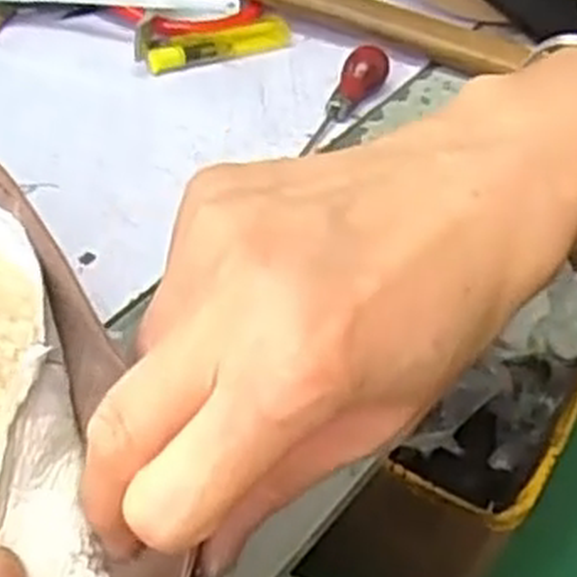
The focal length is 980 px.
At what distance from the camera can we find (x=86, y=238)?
40.6cm

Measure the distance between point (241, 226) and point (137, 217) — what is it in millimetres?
206

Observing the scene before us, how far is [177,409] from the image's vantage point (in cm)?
21.6

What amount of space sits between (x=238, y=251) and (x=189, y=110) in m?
0.267

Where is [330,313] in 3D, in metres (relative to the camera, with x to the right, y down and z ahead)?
(0.008, 0.005, 0.209)

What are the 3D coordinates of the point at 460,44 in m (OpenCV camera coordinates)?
(0.088, -0.126, 0.505)

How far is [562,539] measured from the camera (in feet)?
4.659

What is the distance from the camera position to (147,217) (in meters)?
0.418

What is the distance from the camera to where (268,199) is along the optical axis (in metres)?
0.227

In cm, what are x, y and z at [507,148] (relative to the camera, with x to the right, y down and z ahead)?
(5.3, -3.4, 24.2)

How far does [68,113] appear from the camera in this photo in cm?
45.7

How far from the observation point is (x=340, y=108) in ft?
1.550

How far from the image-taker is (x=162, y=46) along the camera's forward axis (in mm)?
483

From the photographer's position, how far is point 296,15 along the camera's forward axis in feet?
1.679

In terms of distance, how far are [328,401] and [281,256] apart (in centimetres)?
3.3
